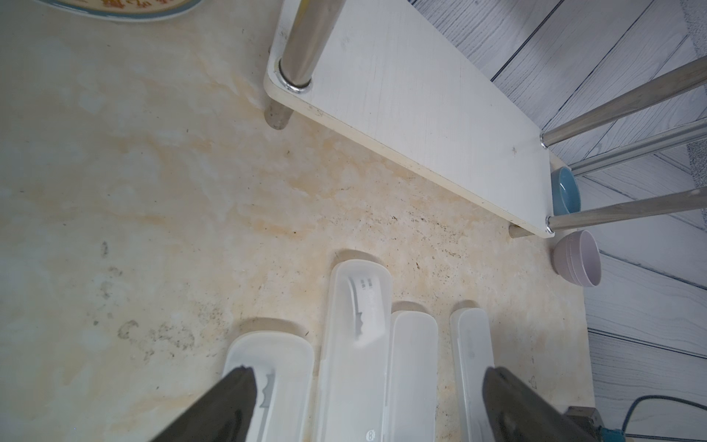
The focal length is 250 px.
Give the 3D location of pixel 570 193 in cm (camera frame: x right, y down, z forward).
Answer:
(50.7, -9.5, 60.2)

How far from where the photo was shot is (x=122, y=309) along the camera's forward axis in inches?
6.94

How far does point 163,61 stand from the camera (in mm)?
211

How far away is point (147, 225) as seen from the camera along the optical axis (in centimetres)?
19.1

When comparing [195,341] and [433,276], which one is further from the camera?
[433,276]

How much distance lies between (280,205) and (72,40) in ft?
0.594

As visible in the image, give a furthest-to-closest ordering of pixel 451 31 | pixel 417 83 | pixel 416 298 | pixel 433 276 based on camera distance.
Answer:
pixel 451 31
pixel 433 276
pixel 416 298
pixel 417 83

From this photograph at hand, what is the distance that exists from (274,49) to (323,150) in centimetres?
10.1

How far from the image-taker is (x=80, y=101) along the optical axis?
180 millimetres

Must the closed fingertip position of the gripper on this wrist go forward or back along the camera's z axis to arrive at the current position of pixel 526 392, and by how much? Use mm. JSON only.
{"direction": "back", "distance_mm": 18}

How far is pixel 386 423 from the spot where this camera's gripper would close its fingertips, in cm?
23.2

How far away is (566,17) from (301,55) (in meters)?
0.493

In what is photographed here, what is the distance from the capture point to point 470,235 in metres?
0.410

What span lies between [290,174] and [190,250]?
112mm

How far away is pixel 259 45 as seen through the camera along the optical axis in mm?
260

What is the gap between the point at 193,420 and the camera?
6.6 cm

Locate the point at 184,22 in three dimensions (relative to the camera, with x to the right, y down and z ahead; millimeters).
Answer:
(-161, -180, 224)

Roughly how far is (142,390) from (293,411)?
11.6 cm

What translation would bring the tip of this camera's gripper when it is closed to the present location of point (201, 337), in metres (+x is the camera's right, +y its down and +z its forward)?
(-0.129, 0.027, 0.103)

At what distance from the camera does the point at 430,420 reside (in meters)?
0.309

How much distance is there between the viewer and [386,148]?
252mm

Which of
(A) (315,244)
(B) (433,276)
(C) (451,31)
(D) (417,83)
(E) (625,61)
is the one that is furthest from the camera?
(E) (625,61)

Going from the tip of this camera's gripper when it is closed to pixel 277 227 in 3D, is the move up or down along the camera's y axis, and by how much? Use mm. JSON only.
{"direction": "up", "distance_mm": 57}

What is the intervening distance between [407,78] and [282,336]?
0.289m

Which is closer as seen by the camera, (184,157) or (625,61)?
(184,157)

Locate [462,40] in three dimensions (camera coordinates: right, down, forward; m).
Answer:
(0.182, -0.328, 0.447)

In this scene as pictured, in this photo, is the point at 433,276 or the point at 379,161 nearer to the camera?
the point at 379,161
